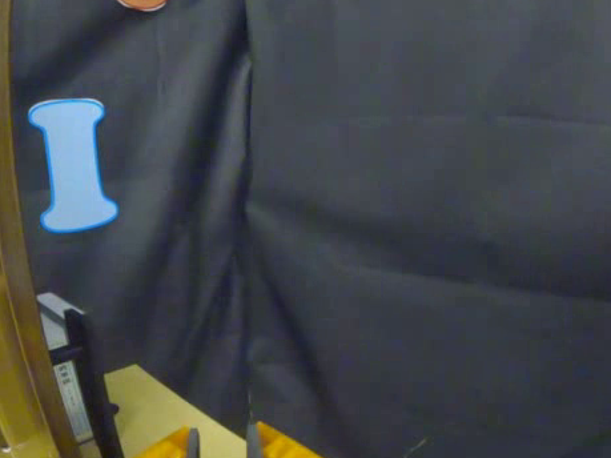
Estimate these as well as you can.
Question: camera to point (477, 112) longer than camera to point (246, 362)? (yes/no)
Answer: no

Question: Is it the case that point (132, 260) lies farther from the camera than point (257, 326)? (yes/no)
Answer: no

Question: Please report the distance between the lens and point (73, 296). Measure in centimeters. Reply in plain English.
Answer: Depth: 72.1 centimetres.

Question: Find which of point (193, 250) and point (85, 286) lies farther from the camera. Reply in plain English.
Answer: I think point (193, 250).

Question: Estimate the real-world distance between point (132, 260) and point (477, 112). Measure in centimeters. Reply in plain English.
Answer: Just about 72.4 centimetres.

